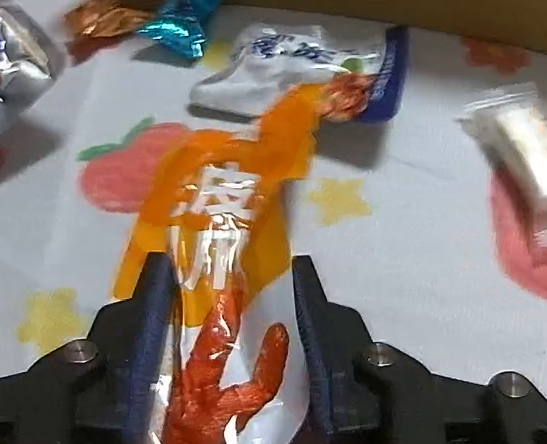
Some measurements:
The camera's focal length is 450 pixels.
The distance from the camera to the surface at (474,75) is 7.1 inches.
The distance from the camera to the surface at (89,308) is 5.2 inches.
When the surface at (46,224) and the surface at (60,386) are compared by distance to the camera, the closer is the surface at (60,386).
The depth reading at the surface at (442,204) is 5.7 inches.
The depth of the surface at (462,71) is 7.2 inches.
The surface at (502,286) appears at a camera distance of 4.9 inches.
